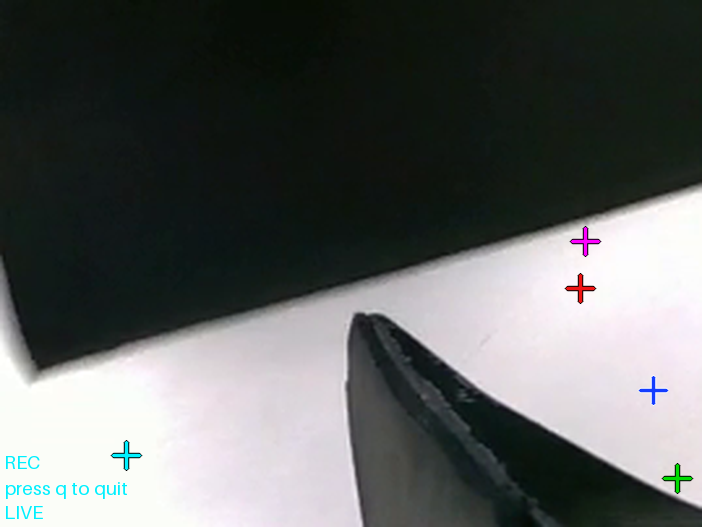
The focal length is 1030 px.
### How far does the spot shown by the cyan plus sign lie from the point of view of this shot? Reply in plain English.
The spot shown by the cyan plus sign sits about 24.1 centimeters away.

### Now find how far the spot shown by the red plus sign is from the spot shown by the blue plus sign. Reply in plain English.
About 3.7 centimeters.

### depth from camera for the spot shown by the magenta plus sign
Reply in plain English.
Roughly 24.0 centimeters from the viewpoint.

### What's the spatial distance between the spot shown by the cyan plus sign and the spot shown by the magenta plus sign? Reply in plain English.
I get 11.7 centimeters.

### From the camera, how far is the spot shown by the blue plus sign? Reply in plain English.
26.3 centimeters, roughly.

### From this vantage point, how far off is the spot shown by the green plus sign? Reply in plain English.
About 27.7 centimeters.

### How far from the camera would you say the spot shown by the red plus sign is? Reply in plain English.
About 24.5 centimeters from the camera.

